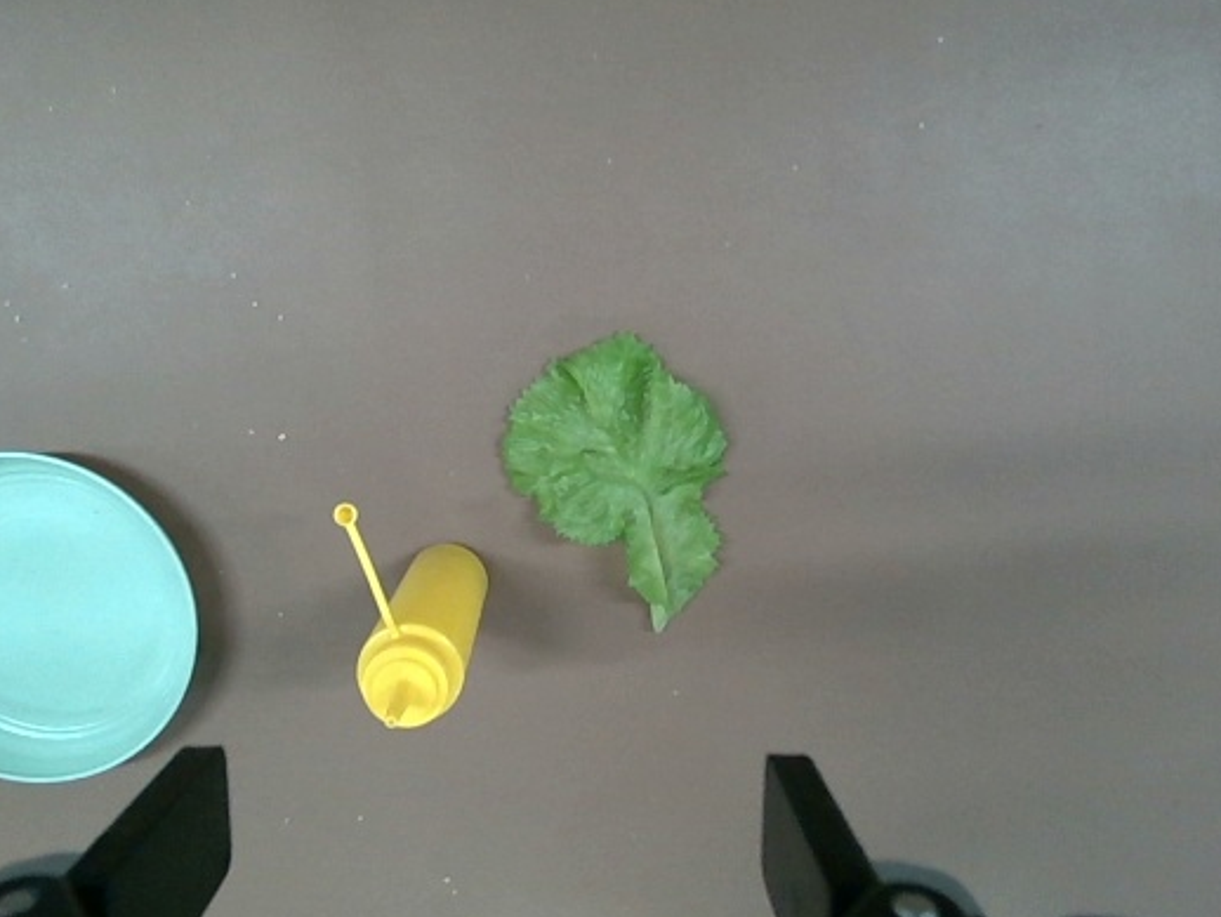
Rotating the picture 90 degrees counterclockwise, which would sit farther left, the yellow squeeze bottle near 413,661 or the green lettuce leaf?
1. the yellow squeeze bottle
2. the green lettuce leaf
2. the green lettuce leaf

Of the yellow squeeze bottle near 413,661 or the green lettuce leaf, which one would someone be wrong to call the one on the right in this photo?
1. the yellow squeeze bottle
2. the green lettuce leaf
1. the yellow squeeze bottle

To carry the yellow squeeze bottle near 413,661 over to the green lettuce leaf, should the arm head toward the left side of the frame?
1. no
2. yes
1. no

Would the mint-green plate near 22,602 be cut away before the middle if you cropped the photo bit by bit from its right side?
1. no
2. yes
1. no

